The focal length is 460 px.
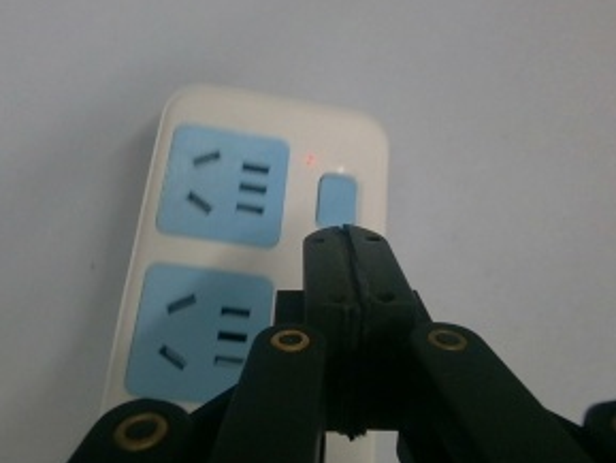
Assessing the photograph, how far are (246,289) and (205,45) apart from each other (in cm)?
10.3

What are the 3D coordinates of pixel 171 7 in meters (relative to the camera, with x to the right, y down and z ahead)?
(-0.053, -0.087, 0.180)

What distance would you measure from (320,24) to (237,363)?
0.139 meters

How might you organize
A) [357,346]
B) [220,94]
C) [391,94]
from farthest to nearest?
1. [391,94]
2. [220,94]
3. [357,346]

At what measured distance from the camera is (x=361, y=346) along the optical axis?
7.7cm

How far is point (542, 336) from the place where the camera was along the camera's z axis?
6.74 inches

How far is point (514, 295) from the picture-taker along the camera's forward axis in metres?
0.173

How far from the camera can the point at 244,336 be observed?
12.5 centimetres

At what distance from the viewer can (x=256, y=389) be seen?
0.060 meters

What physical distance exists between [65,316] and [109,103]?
0.076 m

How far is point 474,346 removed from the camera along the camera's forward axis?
2.78 inches

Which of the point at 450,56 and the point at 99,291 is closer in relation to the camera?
the point at 99,291

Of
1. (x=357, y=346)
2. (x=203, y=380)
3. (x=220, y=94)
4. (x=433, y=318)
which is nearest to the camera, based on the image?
(x=357, y=346)

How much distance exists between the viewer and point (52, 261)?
0.481ft

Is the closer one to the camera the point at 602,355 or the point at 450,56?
the point at 602,355

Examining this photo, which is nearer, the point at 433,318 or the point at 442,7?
the point at 433,318

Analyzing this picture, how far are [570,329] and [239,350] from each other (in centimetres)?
12.7

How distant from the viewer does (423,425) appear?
0.067 metres

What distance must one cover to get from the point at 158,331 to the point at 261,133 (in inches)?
2.57

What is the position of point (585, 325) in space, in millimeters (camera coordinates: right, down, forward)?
(104, 35, 175)

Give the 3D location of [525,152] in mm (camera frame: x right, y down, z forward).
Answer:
(89, -32, 191)

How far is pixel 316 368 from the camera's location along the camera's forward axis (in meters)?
0.065
